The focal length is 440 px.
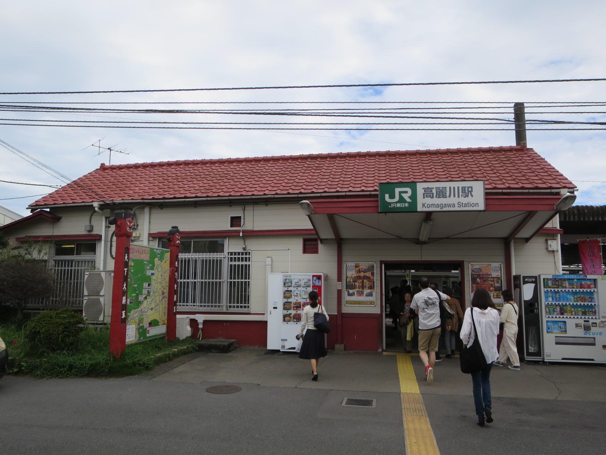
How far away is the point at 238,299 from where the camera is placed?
1152cm

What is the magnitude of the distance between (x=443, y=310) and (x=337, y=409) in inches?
141

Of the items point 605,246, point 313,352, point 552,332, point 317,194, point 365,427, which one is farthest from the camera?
point 605,246

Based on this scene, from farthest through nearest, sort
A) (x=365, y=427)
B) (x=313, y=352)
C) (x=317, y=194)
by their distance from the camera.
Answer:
(x=317, y=194), (x=313, y=352), (x=365, y=427)

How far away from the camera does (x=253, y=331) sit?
11.3 metres

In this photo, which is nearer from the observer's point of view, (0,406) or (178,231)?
(0,406)

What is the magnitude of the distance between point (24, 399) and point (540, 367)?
30.9ft

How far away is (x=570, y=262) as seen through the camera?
18125 mm

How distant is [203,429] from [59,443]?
5.23ft

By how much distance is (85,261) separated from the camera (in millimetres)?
12766

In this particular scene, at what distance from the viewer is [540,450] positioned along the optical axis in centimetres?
479

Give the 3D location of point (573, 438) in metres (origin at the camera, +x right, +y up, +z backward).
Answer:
(3.15, -2.45, -5.15)

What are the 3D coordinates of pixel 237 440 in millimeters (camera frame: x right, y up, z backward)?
(-756, -2442, -5086)

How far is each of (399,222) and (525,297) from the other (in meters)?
3.19

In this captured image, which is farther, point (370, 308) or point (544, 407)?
point (370, 308)

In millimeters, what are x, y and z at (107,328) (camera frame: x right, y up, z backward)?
(-4684, -2422, -10609)

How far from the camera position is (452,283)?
40.9 feet

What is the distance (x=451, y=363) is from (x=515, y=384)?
1.82m

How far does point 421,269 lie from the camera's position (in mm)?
11953

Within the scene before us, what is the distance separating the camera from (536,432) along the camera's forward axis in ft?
17.5

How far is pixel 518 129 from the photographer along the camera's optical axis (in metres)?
11.0

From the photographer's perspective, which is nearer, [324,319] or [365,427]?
[365,427]

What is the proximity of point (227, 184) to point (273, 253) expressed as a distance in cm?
249
